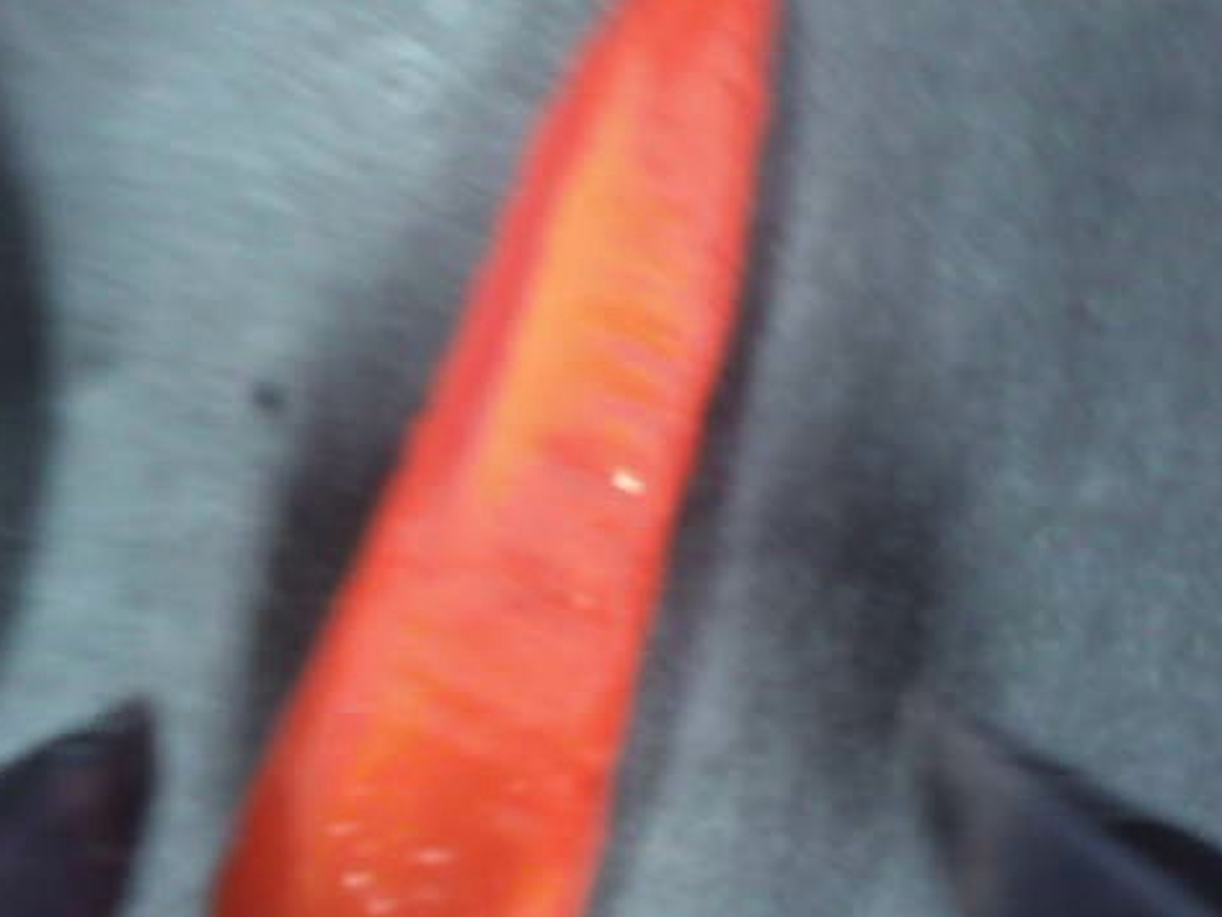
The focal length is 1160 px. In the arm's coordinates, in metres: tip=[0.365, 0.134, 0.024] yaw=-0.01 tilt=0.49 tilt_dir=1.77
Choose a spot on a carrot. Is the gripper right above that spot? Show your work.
Carrot: at (523, 582)
Going straight down, the gripper lands at: (541, 727)
Offset right in the picture ≈ 0.000 m
Offset up in the picture ≈ 0.016 m
Picture right, in the arm's axes = (cos(yaw), sin(yaw)) = (cos(-0.01), sin(-0.01)) = (1.000, -0.010)
Picture up, in the arm's axes = (-sin(yaw), cos(yaw)) = (0.010, 1.000)
Move = offset right × picture right + offset up × picture up = 0.000 × (1.000, -0.010) + 0.016 × (0.010, 1.000) = (0.000, 0.016) m
Goal = tip + move = (0.365, 0.134) + (0.000, 0.016) = (0.365, 0.150) m
Length of the move = √(0.000² + 0.016²) = 0.016 m
Lined up (within 0.02 m)? 0.016 < 0.02, so yes
